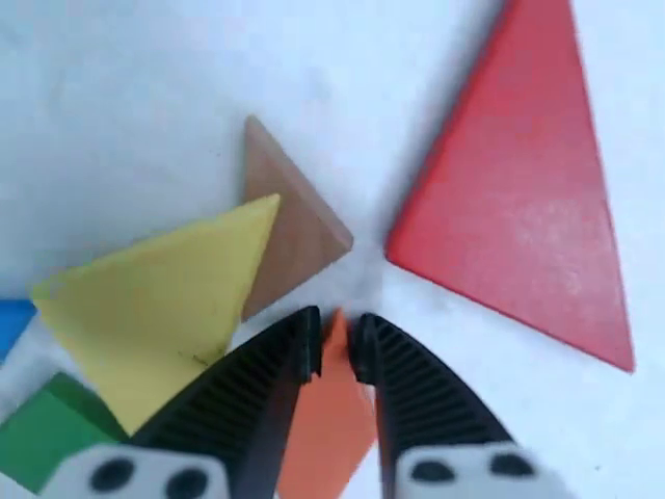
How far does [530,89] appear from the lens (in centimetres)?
8.4

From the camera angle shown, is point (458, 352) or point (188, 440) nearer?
point (188, 440)

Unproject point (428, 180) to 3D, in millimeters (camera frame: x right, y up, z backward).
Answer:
(20, 12, -92)

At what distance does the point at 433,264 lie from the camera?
9.7 centimetres

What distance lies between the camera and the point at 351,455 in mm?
125

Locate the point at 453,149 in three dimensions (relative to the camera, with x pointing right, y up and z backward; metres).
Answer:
(0.024, 0.017, -0.089)

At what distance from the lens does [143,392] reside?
116 mm

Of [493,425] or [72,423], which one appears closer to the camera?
[493,425]

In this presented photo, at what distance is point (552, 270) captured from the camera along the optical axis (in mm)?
96

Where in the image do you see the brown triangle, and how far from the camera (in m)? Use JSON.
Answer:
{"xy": [296, 233], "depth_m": 0.098}

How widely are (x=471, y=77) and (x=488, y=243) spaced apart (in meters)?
0.032

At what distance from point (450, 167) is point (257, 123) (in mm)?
38

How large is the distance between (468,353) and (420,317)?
15 millimetres

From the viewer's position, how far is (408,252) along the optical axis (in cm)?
9.7

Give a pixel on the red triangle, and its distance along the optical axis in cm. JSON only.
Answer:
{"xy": [520, 176], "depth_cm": 9.0}

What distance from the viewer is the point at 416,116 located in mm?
89

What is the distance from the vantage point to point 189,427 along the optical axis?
86mm

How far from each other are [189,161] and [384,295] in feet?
0.166
